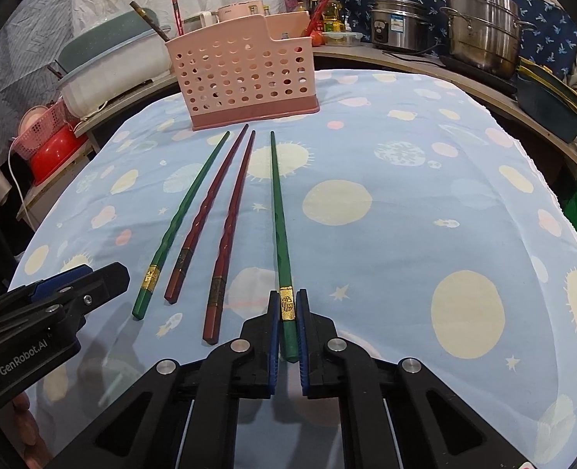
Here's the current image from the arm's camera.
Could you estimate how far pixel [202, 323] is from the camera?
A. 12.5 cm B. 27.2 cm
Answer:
A
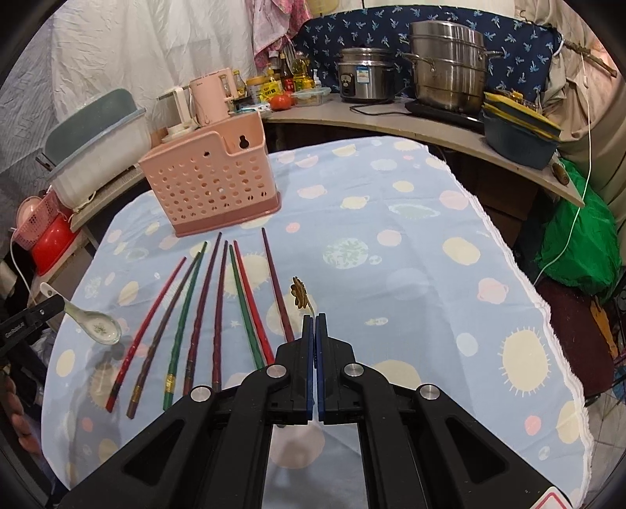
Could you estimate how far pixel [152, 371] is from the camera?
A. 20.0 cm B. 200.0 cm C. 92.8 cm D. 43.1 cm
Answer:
A
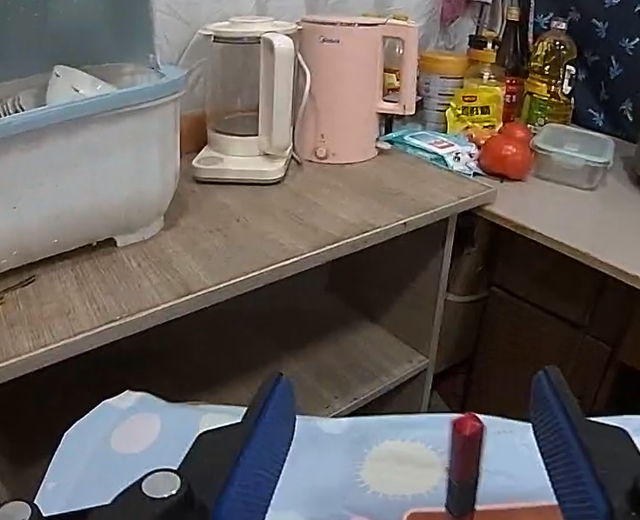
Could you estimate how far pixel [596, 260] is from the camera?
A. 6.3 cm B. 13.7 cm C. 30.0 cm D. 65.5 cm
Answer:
D
